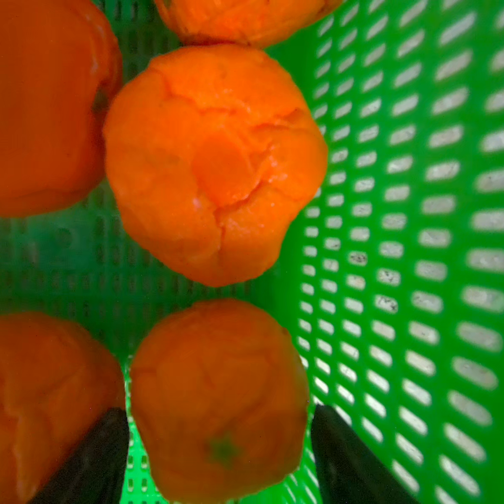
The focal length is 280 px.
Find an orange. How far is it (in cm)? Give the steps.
Position in the image: (220, 402)
Opposite edges: (137, 426), (305, 373)
Apparent span = sqrt((305 - 137)^2 + (426 - 373)^2) = 176 px
Actual span ≈ 5.8 cm
Depth = focal length * actual span / apparent span = 280 * 5.8 / 176 = 9.2 cm
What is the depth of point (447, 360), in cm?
7.2
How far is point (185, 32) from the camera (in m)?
0.08
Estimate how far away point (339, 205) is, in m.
0.11
